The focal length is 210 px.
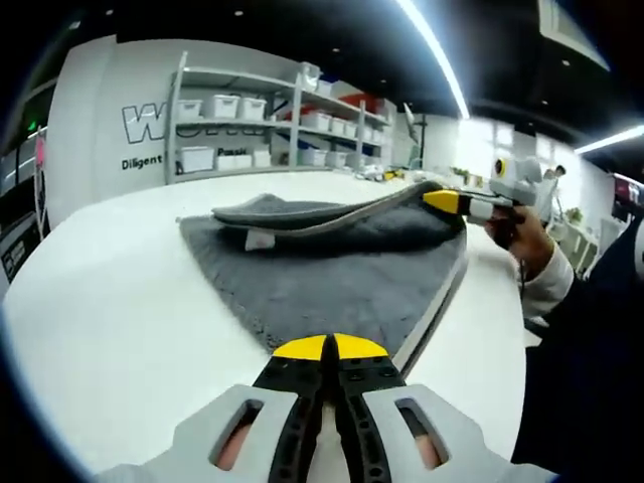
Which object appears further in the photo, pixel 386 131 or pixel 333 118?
pixel 386 131

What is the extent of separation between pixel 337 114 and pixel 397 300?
13.416 feet

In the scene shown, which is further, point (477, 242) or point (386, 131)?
point (386, 131)

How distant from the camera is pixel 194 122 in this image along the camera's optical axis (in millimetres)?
1505

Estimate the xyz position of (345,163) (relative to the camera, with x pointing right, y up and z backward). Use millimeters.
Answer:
(353, 1423, -3741)

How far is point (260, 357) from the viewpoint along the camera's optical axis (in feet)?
0.369

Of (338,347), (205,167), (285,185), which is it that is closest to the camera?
(338,347)

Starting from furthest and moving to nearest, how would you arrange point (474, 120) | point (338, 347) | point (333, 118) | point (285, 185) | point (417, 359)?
point (474, 120) → point (333, 118) → point (285, 185) → point (417, 359) → point (338, 347)

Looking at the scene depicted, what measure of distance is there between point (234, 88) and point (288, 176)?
2.018 m

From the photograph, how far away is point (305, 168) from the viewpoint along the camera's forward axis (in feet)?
9.186

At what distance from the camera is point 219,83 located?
1686 mm

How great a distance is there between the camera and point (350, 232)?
245mm

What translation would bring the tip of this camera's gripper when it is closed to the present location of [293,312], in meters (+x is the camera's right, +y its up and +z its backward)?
(-0.020, 0.001, -0.017)

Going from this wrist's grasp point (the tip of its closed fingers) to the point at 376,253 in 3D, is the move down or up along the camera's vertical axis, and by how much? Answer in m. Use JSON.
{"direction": "up", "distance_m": 0.037}

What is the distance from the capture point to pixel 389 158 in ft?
15.783

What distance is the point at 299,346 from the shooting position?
0.315ft

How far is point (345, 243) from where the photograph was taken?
0.806ft

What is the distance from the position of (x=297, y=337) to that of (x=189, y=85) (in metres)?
2.708

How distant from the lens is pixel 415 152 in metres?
1.961

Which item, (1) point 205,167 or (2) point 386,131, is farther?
(2) point 386,131

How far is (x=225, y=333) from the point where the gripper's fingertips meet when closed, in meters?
0.068

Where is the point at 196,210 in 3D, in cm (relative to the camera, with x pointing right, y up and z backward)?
(-27.7, 6.5, -39.6)

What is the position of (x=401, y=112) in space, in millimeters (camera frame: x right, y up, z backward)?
(2049, 3496, -4788)

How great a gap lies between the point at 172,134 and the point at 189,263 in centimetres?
192.4

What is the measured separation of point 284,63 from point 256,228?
3528 mm

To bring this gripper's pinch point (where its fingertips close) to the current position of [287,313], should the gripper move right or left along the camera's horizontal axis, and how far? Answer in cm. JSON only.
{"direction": "left", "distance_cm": 2.4}

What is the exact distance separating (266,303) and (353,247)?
0.130 m
